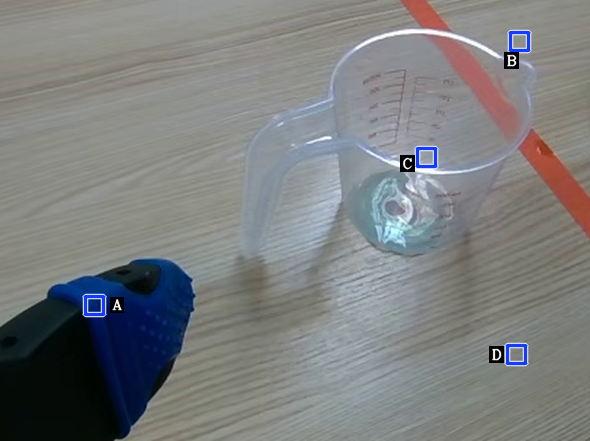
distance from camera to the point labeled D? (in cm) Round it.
28 centimetres
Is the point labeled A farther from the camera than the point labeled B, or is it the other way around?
The point labeled B
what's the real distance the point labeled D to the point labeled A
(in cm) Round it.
24 centimetres
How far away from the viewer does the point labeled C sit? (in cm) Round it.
34 centimetres
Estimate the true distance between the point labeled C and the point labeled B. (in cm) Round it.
15 centimetres
